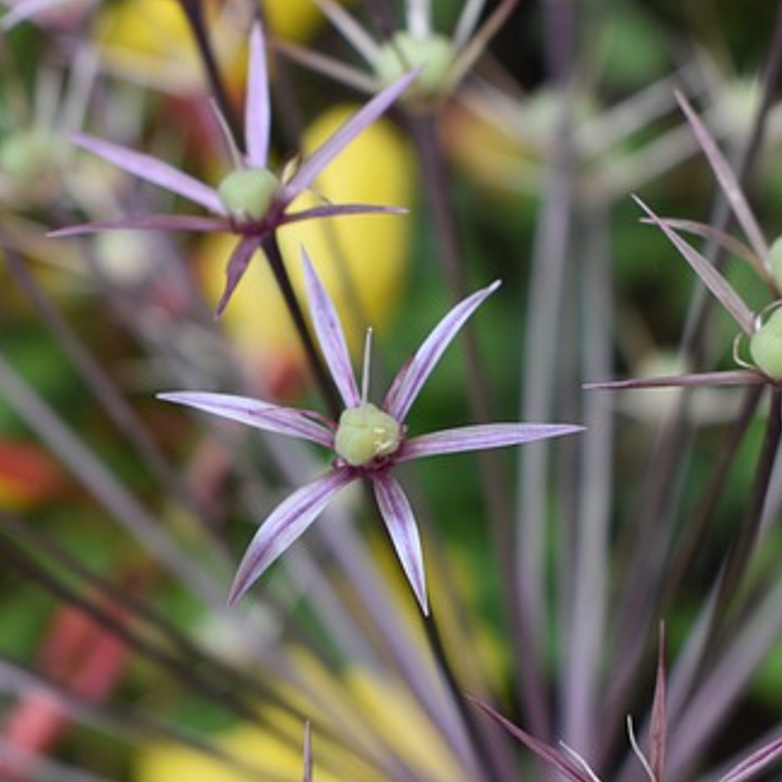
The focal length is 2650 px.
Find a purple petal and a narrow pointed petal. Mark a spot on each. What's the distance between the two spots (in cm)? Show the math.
Purple petal: at (259, 416), depth ≈ 23.8 cm
Narrow pointed petal: at (481, 438), depth ≈ 23.3 cm
Gap across the image ≈ 2.0 cm
Depth gap = 23.8 - 23.3 = 0.5 cm
Distance = √(gap across the image² + depth gap²) = √(2.0² + 0.5²) = 2.1 cm
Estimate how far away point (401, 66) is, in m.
0.28
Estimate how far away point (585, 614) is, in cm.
35.0
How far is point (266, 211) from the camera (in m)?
0.25
